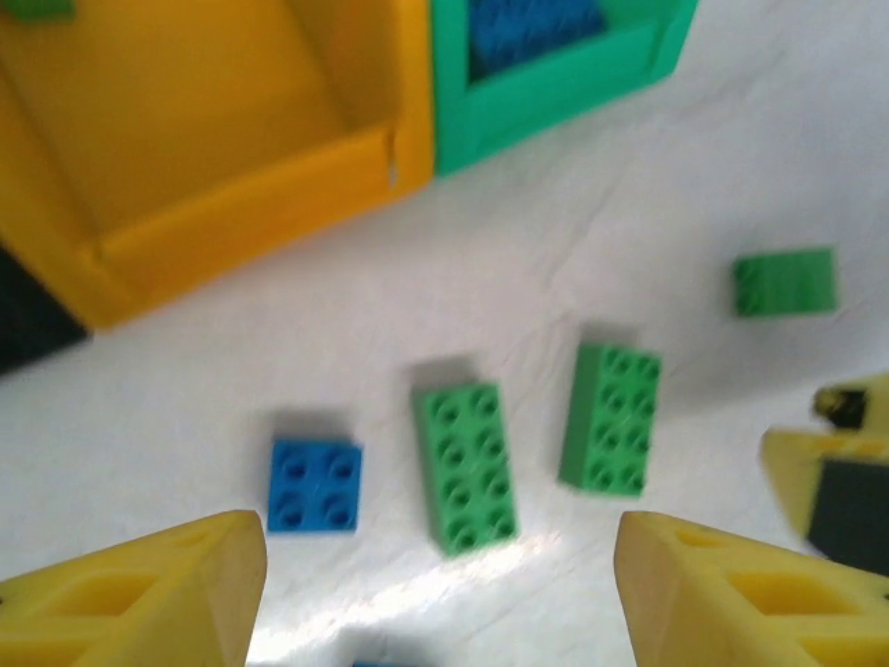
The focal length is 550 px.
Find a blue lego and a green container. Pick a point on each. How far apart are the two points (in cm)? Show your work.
Blue lego: at (316, 473), depth ≈ 19.3 cm
Green container: at (486, 114), depth ≈ 18.8 cm
Difference in the image plane ≈ 13.9 cm
Depth difference = 19.3 - 18.8 = 0.5 cm
Straight-line distance = √(difference in the image plane² + depth difference²) = √(13.9² + 0.5²) = 13.9 cm
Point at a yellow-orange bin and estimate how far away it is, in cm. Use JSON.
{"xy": [184, 135], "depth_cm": 19.4}
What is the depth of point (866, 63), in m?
0.313
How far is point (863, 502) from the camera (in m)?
0.173
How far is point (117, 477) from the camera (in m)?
0.189
